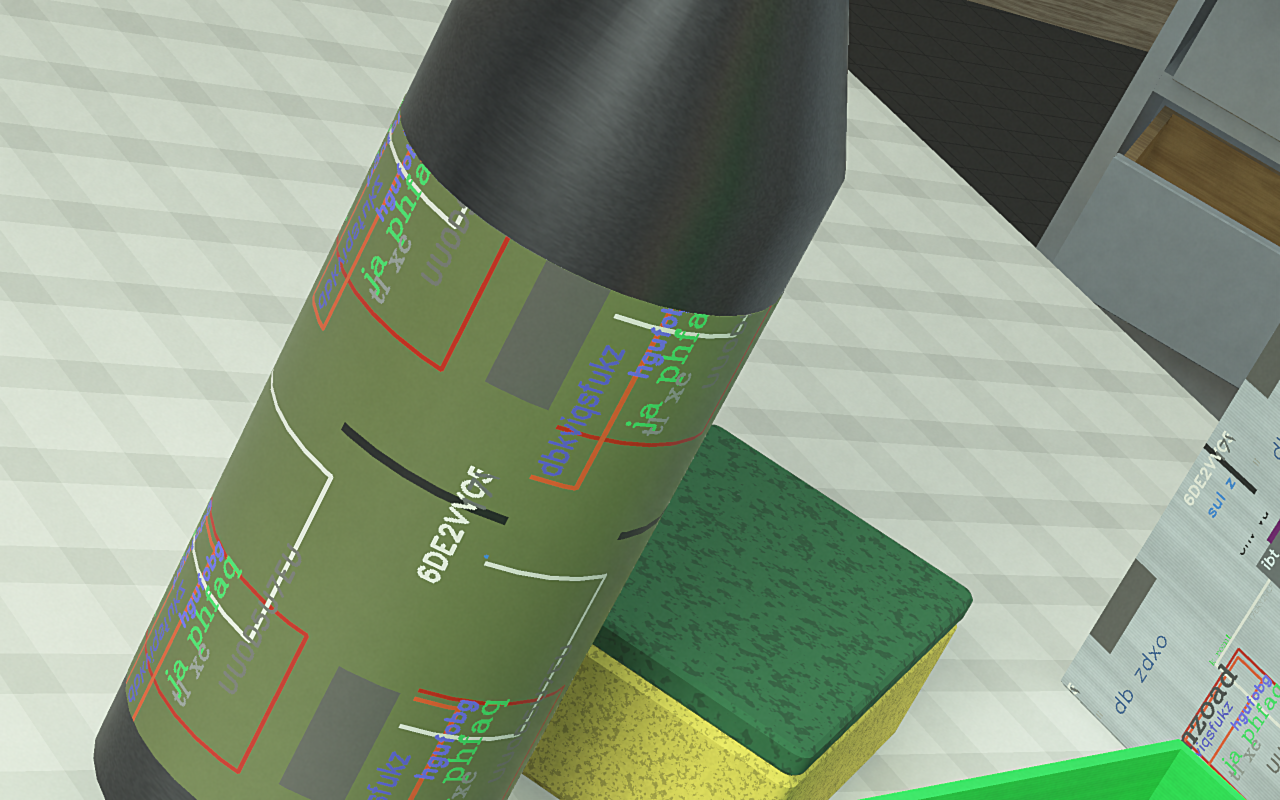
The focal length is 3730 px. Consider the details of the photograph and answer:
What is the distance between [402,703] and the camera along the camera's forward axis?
602 millimetres

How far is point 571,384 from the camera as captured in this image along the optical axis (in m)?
0.58

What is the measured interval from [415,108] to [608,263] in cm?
4.2

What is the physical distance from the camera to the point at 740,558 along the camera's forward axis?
72.9cm

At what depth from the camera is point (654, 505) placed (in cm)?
60.4

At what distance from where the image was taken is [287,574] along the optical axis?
0.60m

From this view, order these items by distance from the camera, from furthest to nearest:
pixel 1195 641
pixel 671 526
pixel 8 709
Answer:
pixel 1195 641, pixel 671 526, pixel 8 709

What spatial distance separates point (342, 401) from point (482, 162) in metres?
0.05

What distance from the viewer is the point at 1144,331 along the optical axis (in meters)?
2.34

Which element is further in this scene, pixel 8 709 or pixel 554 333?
pixel 8 709

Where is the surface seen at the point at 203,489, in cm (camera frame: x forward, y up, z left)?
(73.6, -1.8, 8.6)

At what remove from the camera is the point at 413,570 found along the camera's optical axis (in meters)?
0.59

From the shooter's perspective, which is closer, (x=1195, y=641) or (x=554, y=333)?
(x=554, y=333)

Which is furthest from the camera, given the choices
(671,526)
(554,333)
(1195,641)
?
(1195,641)

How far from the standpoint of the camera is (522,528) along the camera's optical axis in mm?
589

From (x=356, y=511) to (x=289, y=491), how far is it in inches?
0.54

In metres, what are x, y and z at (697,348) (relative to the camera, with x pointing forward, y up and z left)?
(0.581, 0.008, -0.009)

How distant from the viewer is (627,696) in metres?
0.68

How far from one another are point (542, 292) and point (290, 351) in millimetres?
55

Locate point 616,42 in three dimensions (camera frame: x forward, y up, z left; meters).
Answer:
(0.560, 0.054, 0.004)

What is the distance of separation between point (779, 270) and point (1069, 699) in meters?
0.27

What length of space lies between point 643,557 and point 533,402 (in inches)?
5.42
